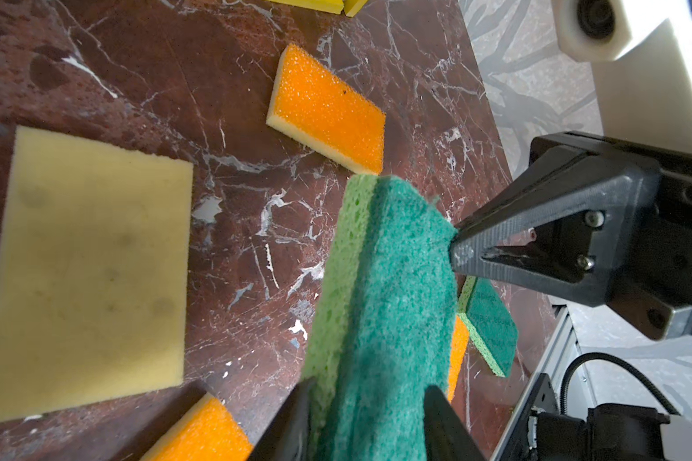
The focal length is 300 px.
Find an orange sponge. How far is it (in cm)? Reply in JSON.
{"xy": [316, 109], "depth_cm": 25.8}
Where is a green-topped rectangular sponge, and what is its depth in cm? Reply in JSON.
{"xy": [379, 345], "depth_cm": 10.0}
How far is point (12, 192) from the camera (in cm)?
13.5
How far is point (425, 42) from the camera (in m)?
0.460
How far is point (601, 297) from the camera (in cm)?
14.7
